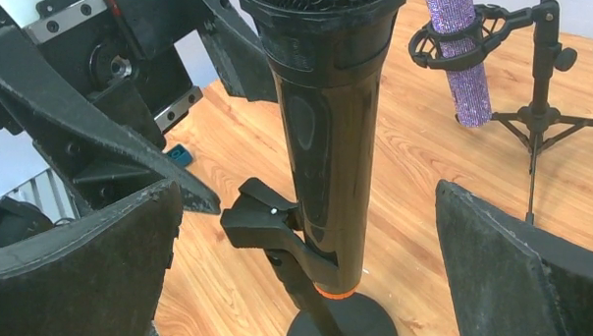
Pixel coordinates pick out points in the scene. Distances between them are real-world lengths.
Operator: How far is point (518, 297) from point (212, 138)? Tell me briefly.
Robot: Between point (518, 297) and point (212, 138), the distance is 0.653 m.
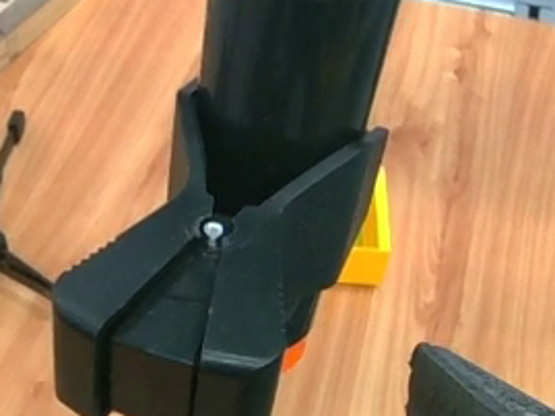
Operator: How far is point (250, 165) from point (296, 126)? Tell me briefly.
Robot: Between point (250, 165) and point (296, 126), the distance is 0.012 m.
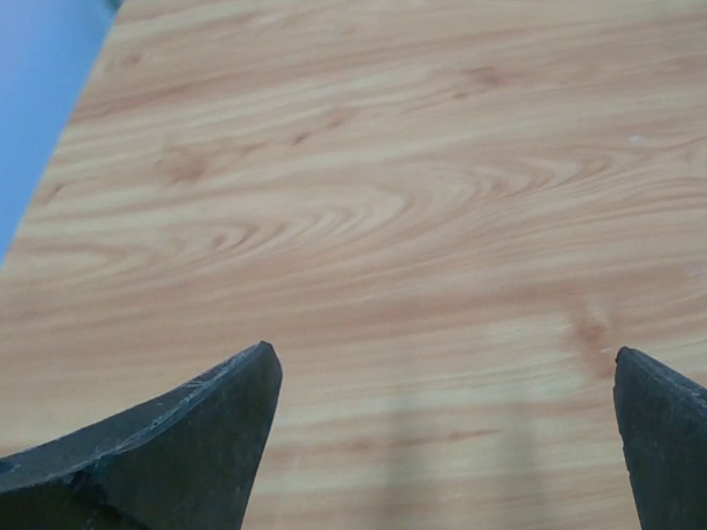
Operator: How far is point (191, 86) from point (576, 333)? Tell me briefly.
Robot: Between point (191, 86) and point (576, 333), the distance is 0.315 m.
